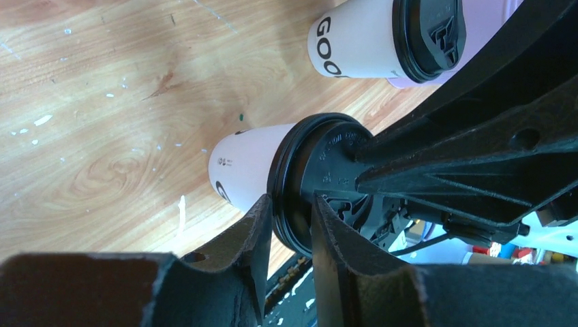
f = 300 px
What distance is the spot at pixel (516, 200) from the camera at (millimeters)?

133 millimeters

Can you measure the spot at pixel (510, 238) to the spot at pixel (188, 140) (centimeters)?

36.1 centimeters

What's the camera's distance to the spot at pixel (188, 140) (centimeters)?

22.7 centimeters

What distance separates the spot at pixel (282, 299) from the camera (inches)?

12.3 inches

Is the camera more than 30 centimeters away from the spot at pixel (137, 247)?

No

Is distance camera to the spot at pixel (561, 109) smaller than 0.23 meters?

Yes

